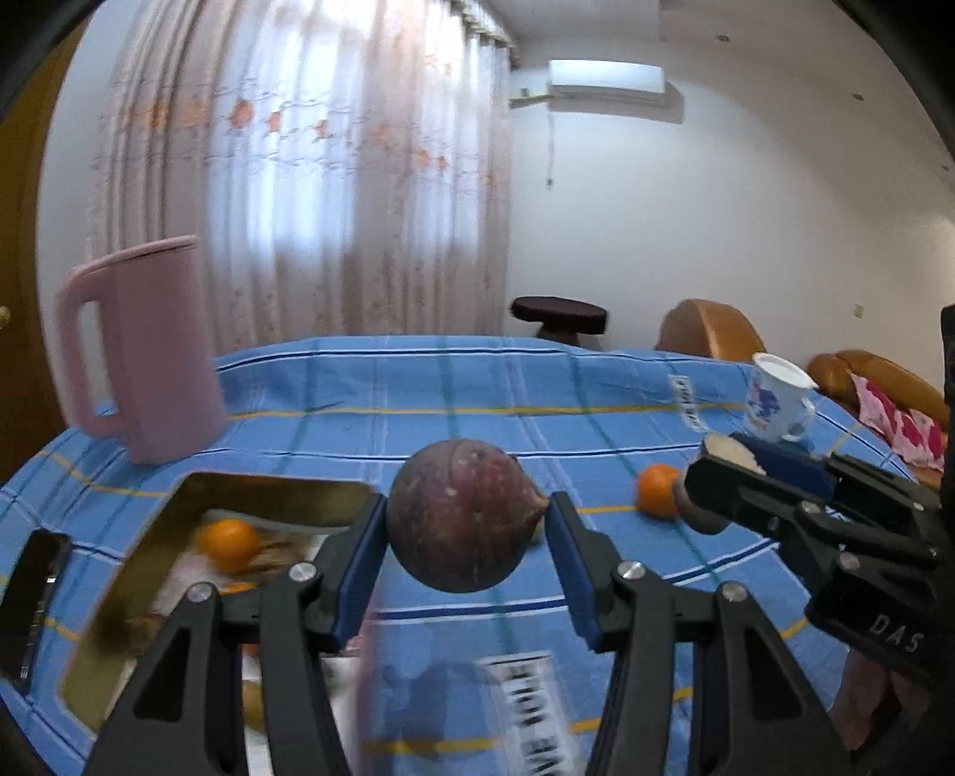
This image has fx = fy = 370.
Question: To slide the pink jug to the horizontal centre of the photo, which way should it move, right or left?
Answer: right

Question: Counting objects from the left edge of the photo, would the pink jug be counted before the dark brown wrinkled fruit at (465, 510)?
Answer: yes

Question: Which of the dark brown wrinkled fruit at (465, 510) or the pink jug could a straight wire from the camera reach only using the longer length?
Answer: the pink jug

